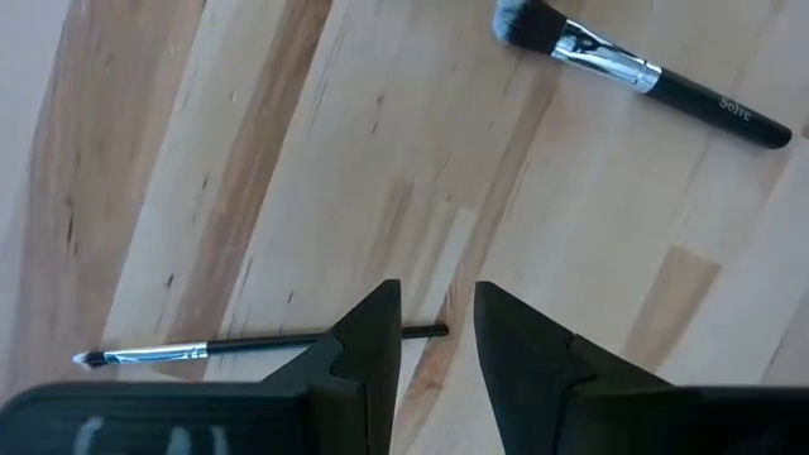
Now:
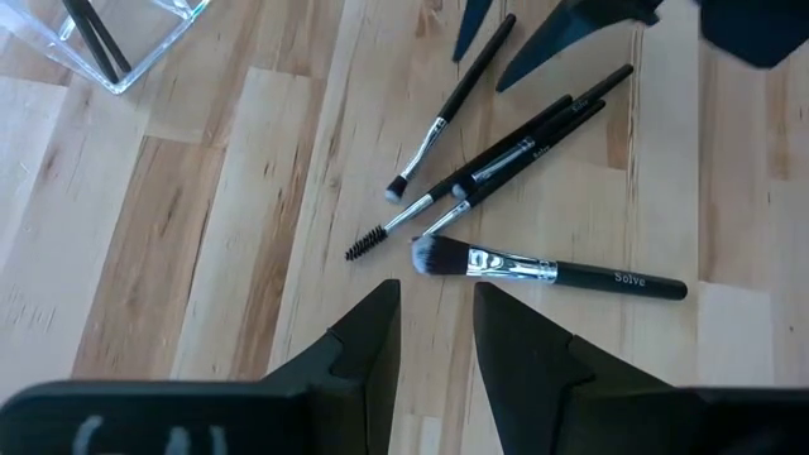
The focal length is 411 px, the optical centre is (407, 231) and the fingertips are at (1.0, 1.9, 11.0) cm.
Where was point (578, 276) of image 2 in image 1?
[678, 91]
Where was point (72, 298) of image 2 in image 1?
out of view
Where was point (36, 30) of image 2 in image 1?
out of view
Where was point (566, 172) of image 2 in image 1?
out of view
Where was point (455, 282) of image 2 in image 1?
[534, 62]
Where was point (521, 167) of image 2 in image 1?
out of view
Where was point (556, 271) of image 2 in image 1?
[657, 79]
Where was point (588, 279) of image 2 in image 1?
[686, 98]
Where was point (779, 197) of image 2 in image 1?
out of view
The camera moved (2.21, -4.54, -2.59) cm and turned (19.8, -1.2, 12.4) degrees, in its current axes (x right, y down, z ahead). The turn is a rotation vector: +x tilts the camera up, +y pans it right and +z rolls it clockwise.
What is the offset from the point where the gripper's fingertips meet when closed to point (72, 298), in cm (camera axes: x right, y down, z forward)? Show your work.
In image 1: out of view, so can't triangulate
Depth by eye ≈ 19.4 cm
Right of the camera ≈ -16.0 cm
Down from the camera ≈ 3.3 cm
From the fingertips = (right, down, depth) − fingertips = (-16.0, 3.3, 19.4) − (1.0, 1.9, 11.0) = (-17.0, 1.4, 8.4) cm
If I closed now, would that point be between the fingertips? no
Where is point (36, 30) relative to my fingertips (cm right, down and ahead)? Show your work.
In image 1: out of view, so can't triangulate
Depth by eye ≈ 21.8 cm
Right of the camera ≈ -19.9 cm
Down from the camera ≈ -10.7 cm
From the fingertips = (right, down, depth) − fingertips = (-19.9, -10.7, 21.8) − (1.0, 1.9, 11.0) = (-20.9, -12.6, 10.8) cm
If I closed now, would that point be between the fingertips? no
